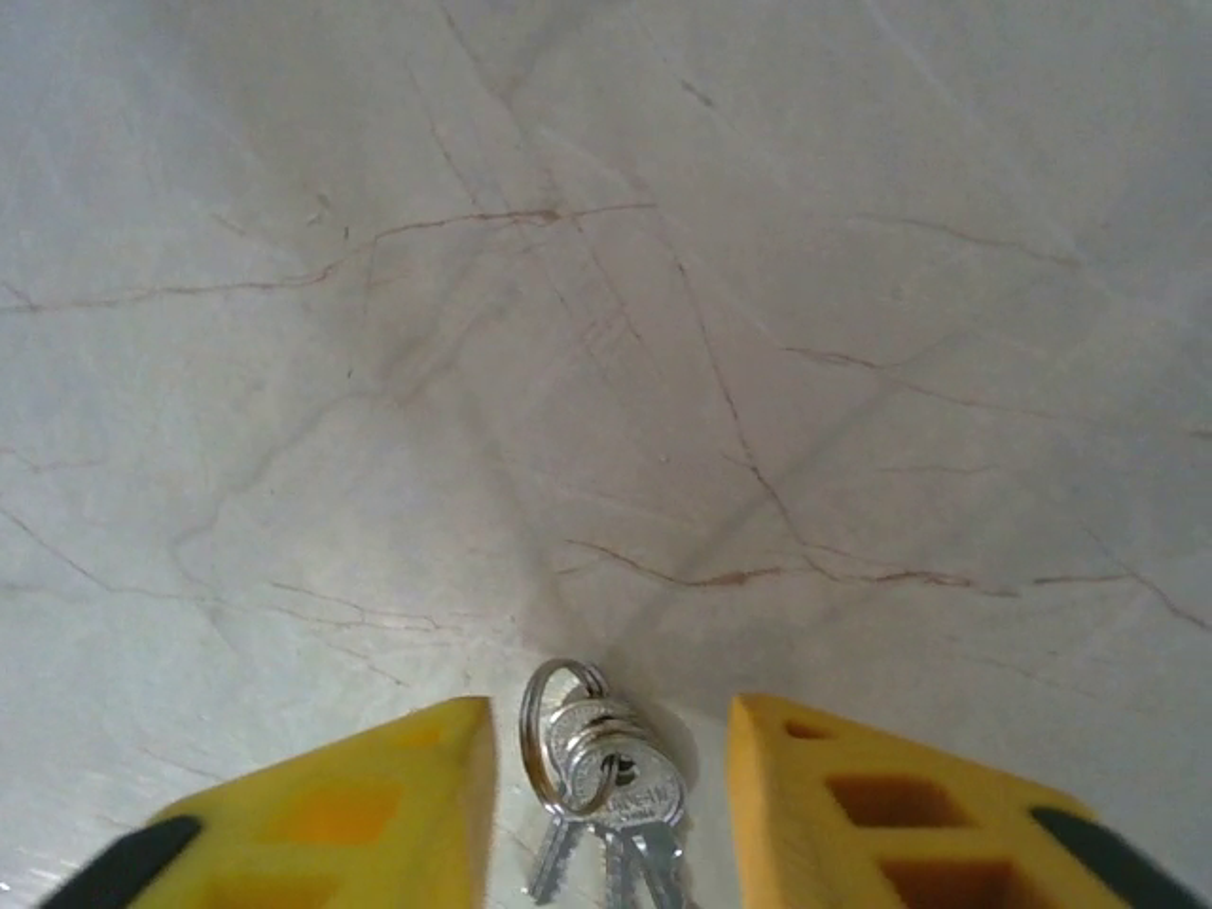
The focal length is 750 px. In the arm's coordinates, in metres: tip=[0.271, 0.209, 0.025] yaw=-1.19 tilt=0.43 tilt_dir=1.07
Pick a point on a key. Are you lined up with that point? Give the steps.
Key: pixel (561, 837)
Where the gripper would land: (636, 689)
Error right in the image ≈ -0.013 m
Error up in the image ≈ -0.026 m
Image right, in the arm's axes = (cos(yaw), sin(yaw)) = (cos(-1.19), sin(-1.19)) = (0.372, -0.928)
Image up, in the arm's axes = (-sin(yaw), cos(yaw)) = (0.928, 0.372)
Move = error right · image right + error up · image up = -0.013 · (0.372, -0.928) + (-0.026) · (0.928, 0.372) = (-0.029, 0.002) m
Goal = tip + move = (0.271, 0.209) + (-0.029, 0.002) = (0.242, 0.211) m
Distance to move = √((-0.029)² + 0.002²) = 0.029 m
Lined up (within 0.02 m)? 0.029 ≥ 0.02, so no
